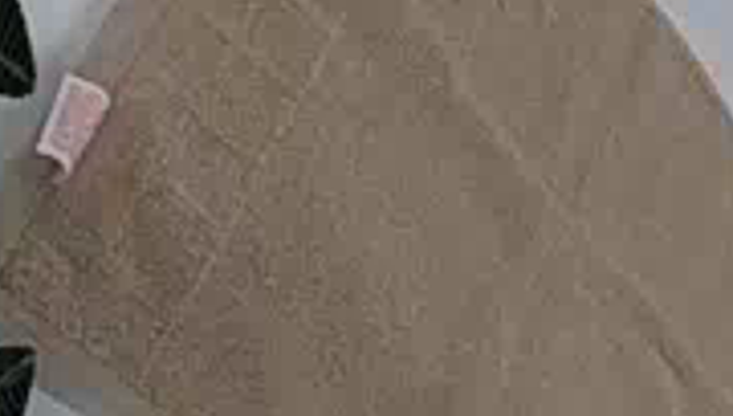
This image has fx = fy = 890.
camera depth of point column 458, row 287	36.7 centimeters
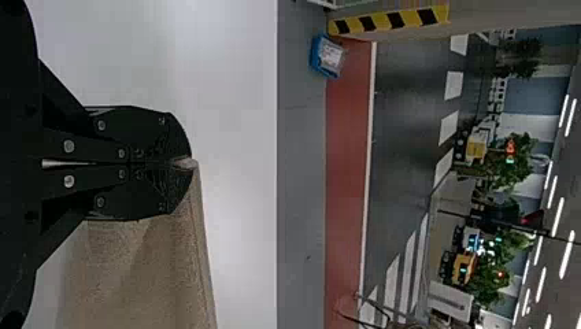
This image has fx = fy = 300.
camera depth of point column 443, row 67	545.0 centimeters
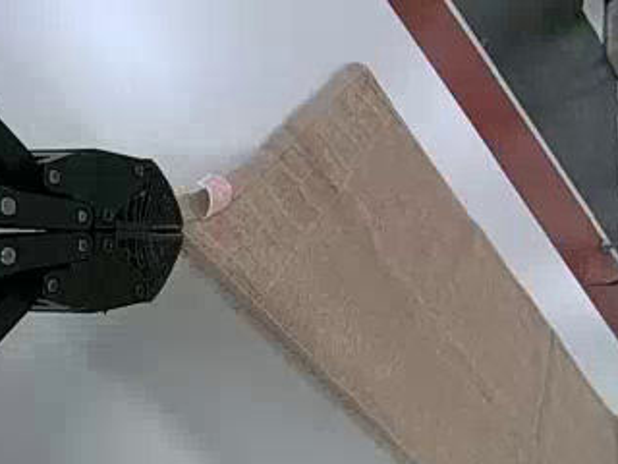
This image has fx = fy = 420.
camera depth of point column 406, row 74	49.6 centimeters
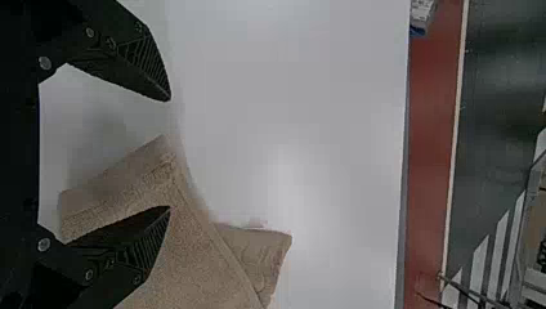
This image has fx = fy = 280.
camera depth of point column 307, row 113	32.2 centimeters
